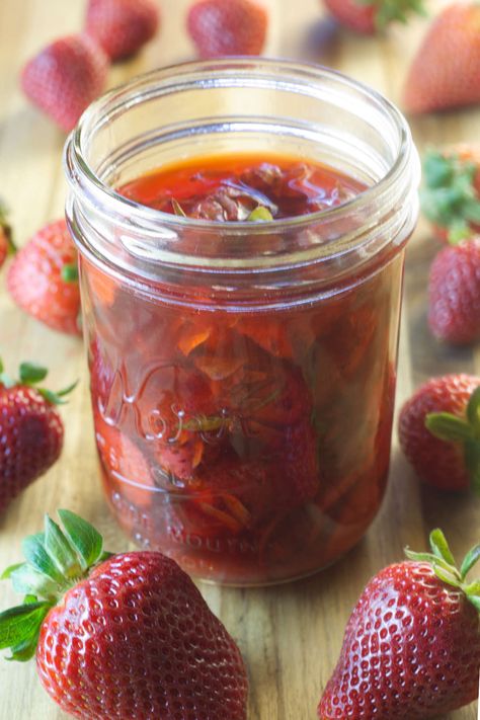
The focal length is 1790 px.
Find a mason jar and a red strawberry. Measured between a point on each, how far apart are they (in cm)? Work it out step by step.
Mason jar: at (243, 318), depth ≈ 41.3 cm
Red strawberry: at (48, 278), depth ≈ 54.0 cm
Gap in the image plane ≈ 6.1 cm
Depth gap = 54.0 - 41.3 = 12.7 cm
Distance = √(gap in the image plane² + depth gap²) = √(6.1² + 12.7²) = 14.1 cm
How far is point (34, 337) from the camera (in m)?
0.55
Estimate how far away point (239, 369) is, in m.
0.42
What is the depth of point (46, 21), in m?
0.70
